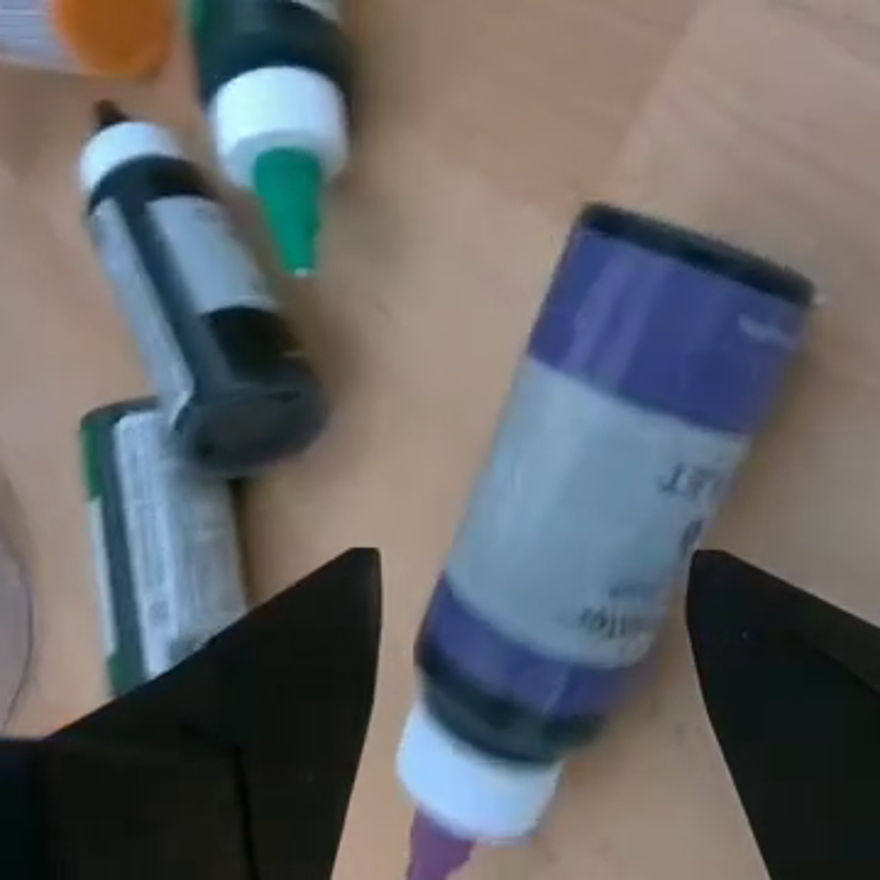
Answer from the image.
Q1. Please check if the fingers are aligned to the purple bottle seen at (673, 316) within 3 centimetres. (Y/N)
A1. N

